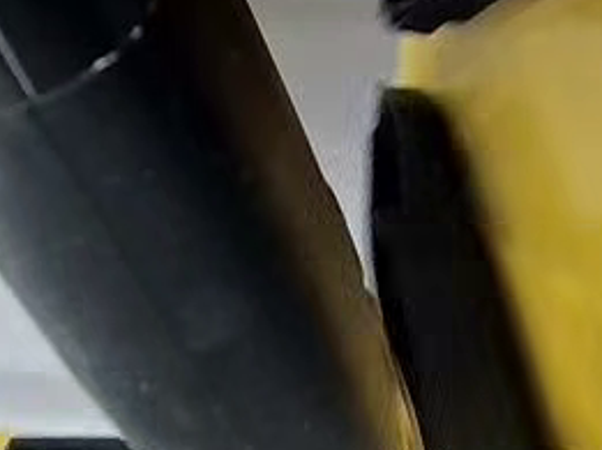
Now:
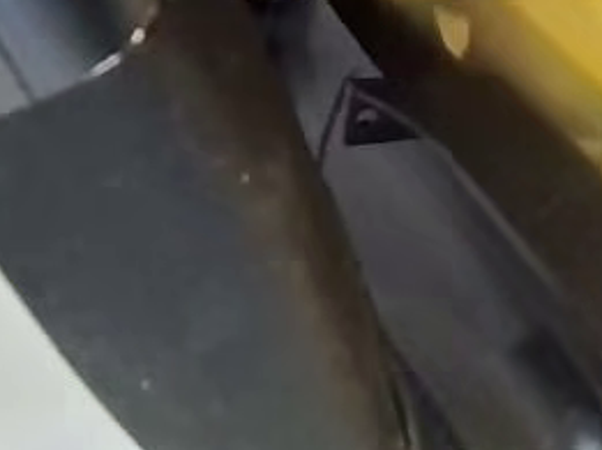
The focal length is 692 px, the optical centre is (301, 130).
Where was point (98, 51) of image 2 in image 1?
on the gripper
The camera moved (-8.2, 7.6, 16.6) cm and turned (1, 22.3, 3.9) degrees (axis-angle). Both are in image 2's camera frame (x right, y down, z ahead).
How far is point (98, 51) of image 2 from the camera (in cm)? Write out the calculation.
Match in image 1: it moves with the camera, so can't triangulate
Depth by eye: about 5.3 cm
